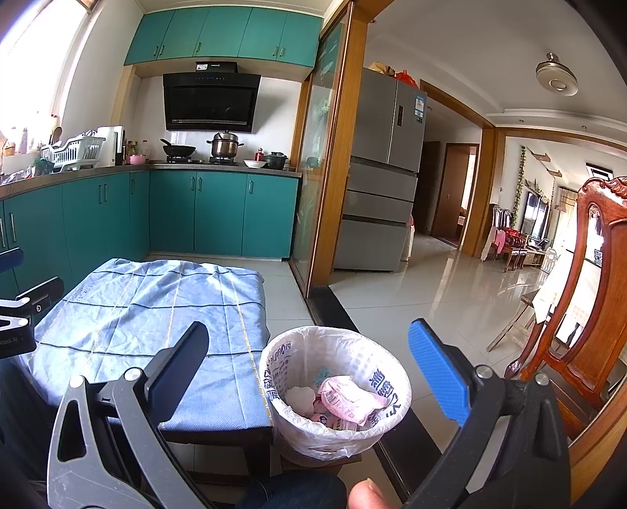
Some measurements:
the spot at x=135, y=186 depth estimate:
1359 mm
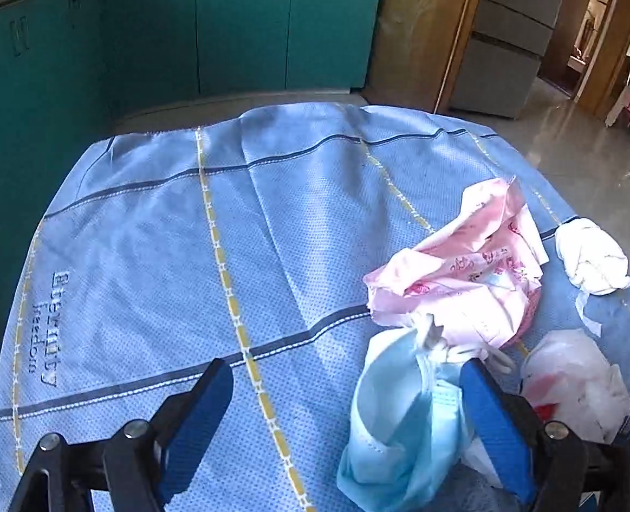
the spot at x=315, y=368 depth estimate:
166 mm
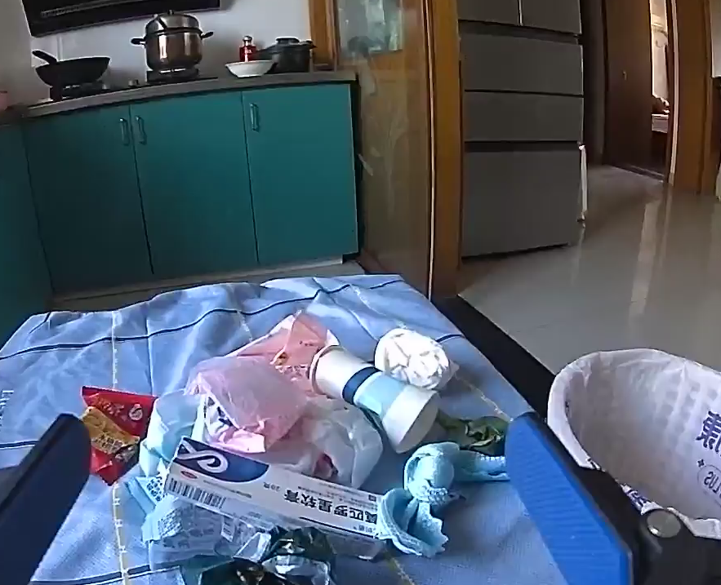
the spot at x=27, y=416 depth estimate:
387 mm
